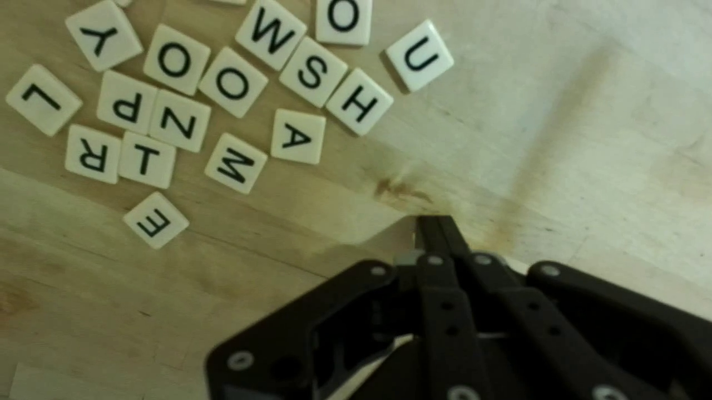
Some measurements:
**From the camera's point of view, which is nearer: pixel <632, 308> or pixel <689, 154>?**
Pixel <632, 308>.

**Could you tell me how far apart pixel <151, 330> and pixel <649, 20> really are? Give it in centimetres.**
24.1 cm.

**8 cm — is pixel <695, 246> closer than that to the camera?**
No.

